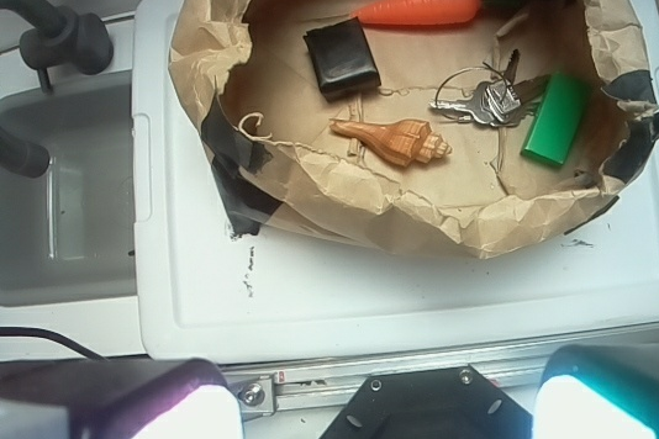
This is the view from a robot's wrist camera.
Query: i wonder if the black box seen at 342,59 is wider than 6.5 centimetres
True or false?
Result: False
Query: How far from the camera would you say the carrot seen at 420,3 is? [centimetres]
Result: 28
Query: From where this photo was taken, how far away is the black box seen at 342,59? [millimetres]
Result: 278
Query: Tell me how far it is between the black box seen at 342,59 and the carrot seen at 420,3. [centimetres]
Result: 7
